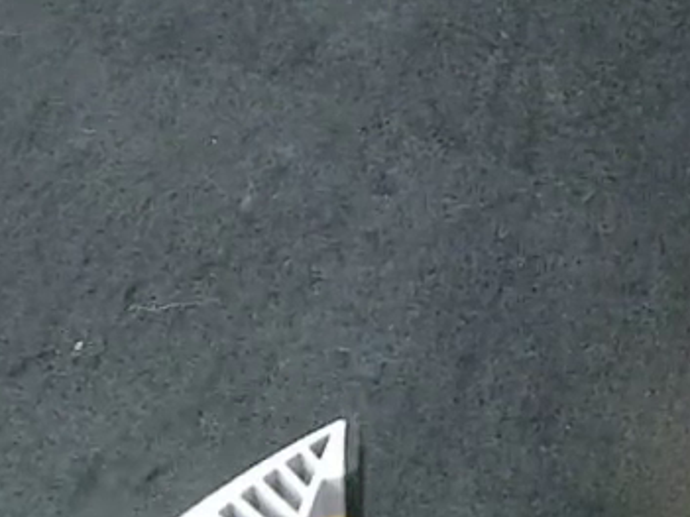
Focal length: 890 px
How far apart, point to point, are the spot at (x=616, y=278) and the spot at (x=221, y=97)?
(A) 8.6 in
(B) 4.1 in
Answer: (B)
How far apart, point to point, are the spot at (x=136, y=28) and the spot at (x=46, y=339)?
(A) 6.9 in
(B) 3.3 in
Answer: (B)
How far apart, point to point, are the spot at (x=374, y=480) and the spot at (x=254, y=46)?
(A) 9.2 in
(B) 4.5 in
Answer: (B)
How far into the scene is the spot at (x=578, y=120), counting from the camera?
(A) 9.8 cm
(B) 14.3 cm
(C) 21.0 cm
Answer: (C)
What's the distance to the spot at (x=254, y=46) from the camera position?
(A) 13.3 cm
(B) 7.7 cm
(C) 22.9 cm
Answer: (C)
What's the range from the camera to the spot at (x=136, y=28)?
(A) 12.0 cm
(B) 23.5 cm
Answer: (B)
